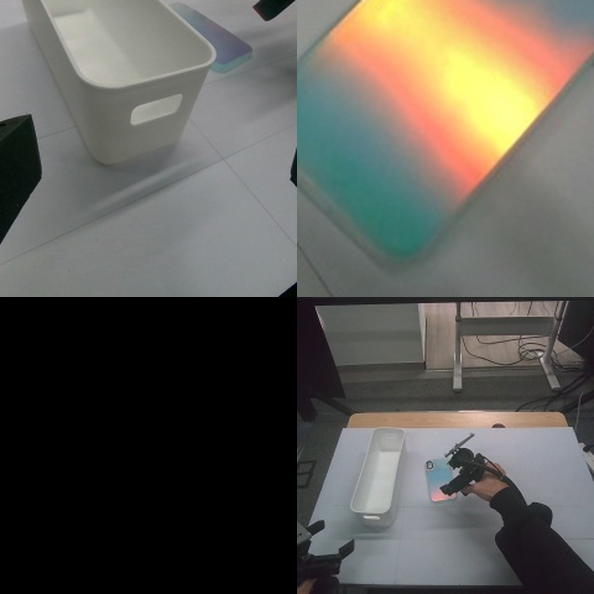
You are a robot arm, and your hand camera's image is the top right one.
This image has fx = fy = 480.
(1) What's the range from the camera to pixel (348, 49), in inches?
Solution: ~6.5in
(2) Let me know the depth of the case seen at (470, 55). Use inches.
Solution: ~6.5in
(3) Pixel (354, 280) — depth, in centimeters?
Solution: ~15.2cm
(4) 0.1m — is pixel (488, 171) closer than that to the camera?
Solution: No
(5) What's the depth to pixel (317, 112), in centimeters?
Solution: ~16.0cm
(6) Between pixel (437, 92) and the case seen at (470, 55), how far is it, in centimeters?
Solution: ~1.8cm
